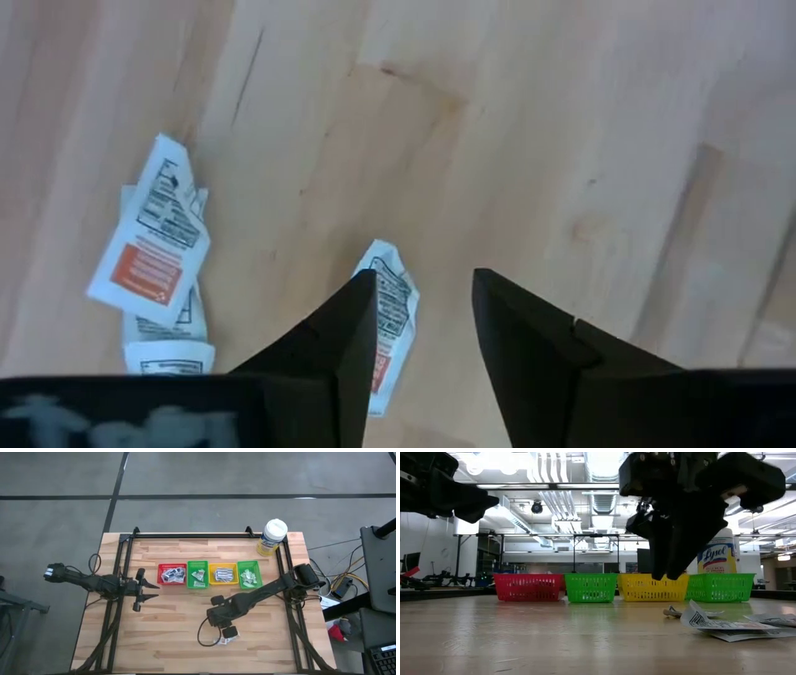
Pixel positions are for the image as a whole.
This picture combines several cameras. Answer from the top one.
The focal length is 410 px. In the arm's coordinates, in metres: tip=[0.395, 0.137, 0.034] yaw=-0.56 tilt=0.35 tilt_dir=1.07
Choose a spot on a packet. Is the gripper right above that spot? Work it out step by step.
Packet: at (388, 326)
Where the gripper would land: (427, 272)
Error right in the image ≈ -0.014 m
Error up in the image ≈ -0.019 m
Image right, in the arm's axes = (cos(yaw), sin(yaw)) = (cos(-0.56), sin(-0.56)) = (0.847, -0.531)
Image up, in the arm's axes = (-sin(yaw), cos(yaw)) = (0.531, 0.847)
Move = error right × image right + error up × image up = -0.014 × (0.847, -0.531) + (-0.019) × (0.531, 0.847) = (-0.022, -0.009) m
Goal = tip + move = (0.395, 0.137) + (-0.022, -0.009) = (0.373, 0.128) m
Distance to move = √((-0.022)² + (-0.009)²) = 0.024 m
Lined up (within 0.02 m)? 0.024 ≥ 0.02, so no
